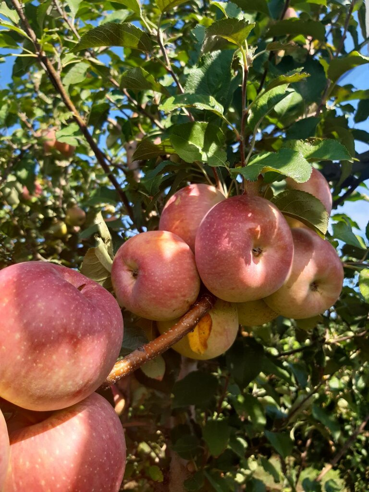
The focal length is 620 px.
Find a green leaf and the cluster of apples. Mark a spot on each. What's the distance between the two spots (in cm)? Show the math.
Green leaf: pixel (276, 165), depth ~ 45.0 cm
Cluster of apples: pixel (227, 265), depth ~ 46.9 cm
Gap across the image ~ 8.0 cm
Depth gap = 46.9 - 45.0 = 1.9 cm
Straight-line distance = sqrt(gap across the image**2 + depth gap**2) = sqrt(8.0**2 + 1.9**2) = 8.2 cm
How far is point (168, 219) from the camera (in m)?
0.533
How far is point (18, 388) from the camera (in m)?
0.362
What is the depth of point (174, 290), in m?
0.483
